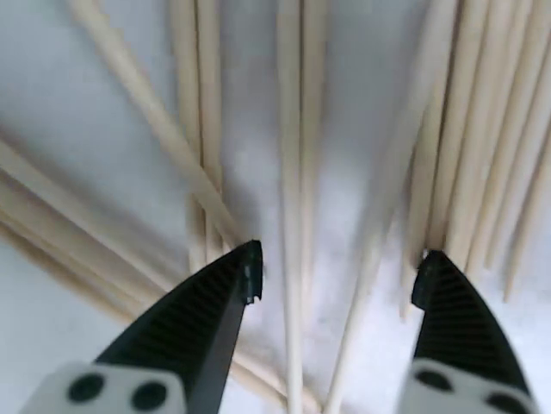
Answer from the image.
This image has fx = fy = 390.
lens-to-wooden chopsticks at x=292, y=172 distance: 108 mm
range to the point at x=445, y=75: 97 mm
distance from camera to the point at x=91, y=293: 129 mm
real distance the point at x=406, y=81 to the wooden chopsticks at x=292, y=172: 37 mm
the point at x=83, y=235 distance to camera: 119 mm
